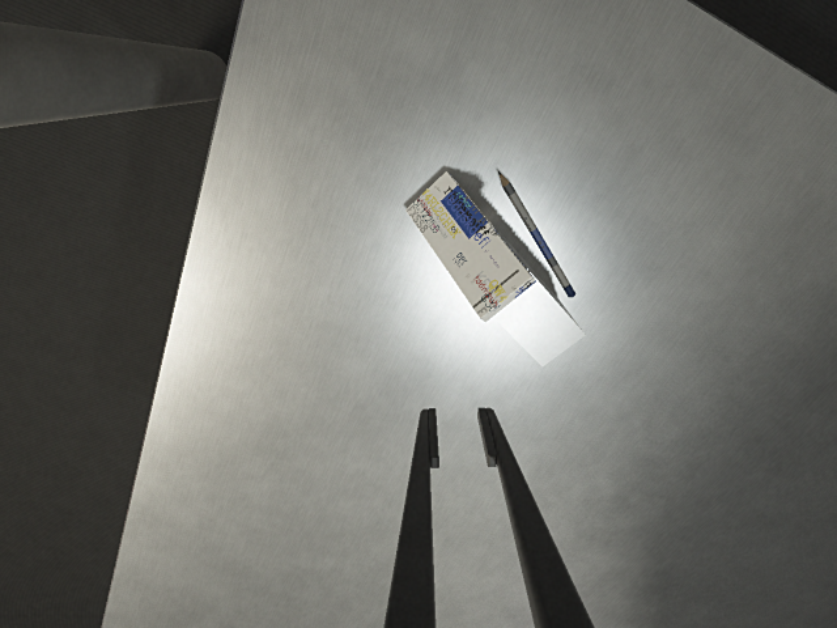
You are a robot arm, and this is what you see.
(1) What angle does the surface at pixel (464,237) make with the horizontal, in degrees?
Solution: 53 degrees.
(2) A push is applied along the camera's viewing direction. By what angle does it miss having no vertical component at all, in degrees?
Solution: 62 degrees.
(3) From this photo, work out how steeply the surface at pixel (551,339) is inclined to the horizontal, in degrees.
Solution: 0 degrees.
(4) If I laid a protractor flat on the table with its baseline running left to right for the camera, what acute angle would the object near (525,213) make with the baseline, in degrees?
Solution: 55 degrees.
